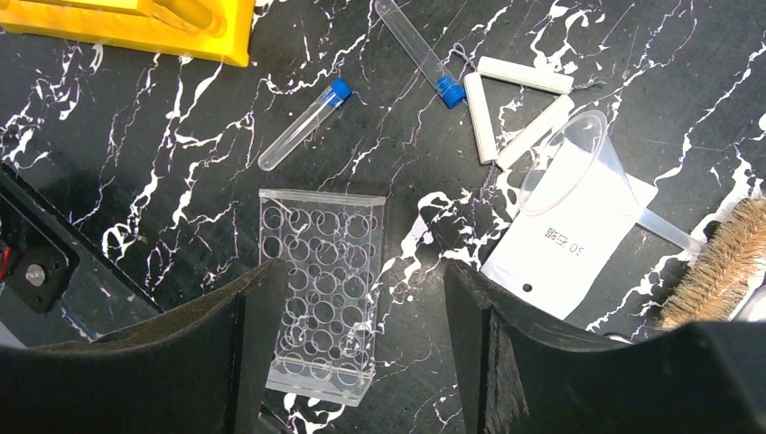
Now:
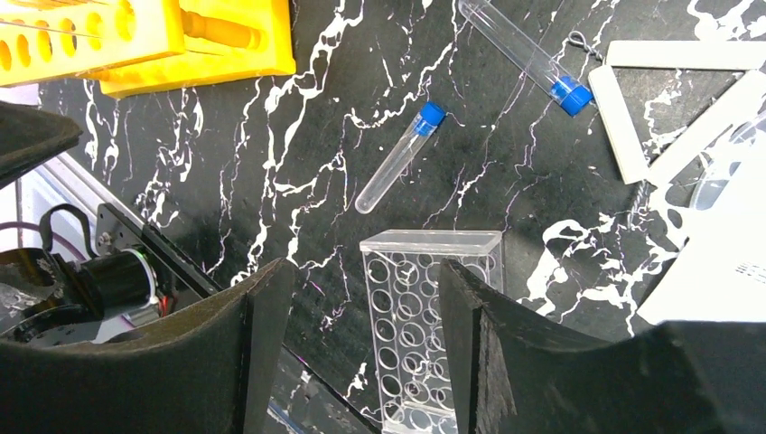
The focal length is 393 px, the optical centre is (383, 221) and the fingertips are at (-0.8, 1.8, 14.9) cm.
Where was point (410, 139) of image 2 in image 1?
[319, 107]
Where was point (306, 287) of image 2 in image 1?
[193, 242]
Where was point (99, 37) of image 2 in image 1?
out of view
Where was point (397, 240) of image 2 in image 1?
[295, 191]
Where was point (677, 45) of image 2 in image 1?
[522, 68]
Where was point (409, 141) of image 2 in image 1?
[318, 109]
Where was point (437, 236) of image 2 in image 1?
[331, 194]
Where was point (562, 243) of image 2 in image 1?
[431, 211]
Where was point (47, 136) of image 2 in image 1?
out of view
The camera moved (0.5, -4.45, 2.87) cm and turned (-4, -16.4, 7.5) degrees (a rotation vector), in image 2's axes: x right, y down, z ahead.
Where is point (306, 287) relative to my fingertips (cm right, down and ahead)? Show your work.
In image 1: (193, 242)
Lens distortion: small
Corrected for the turn = (193, 242) rotated by (4, 16.4, -7.5) degrees = (320, 229)
Shift in y = 229 - 287 = -58 px
Pixels from centre = 229 - 221 = 8 px
Depth = (focal length × move down - pixels from centre × move ahead) / shift = (393 × (-4.45) - 8 × 2.87) / (-58) = (-1748.85 - 22.96) / (-58) = -1771.81 / (-58) = 30.5 cm
Right of the camera = (x - centre x) × depth / focal length = (306 - 383) × 30.5 / 393 = -6.0 cm
Down from the camera = (y - centre y) × depth / focal length = (287 - 221) × 30.5 / 393 = 5.1 cm
From the fingertips = (right, down, depth) - fingertips = (-6.0, 5.1, 30.5) - (-0.8, 1.8, 14.9) = (-5.2, 3.3, 15.6) cm
Between the fingers? no
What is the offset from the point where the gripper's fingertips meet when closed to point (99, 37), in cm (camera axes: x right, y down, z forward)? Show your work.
In image 1: out of view, so can't triangulate
Depth ≈ 22.2 cm
Right of the camera ≈ -16.3 cm
Down from the camera ≈ -10.5 cm
From the fingertips = (right, down, depth) - fingertips = (-16.3, -10.5, 22.2) - (-0.8, 1.8, 14.9) = (-15.5, -12.3, 7.3) cm
Between the fingers? no
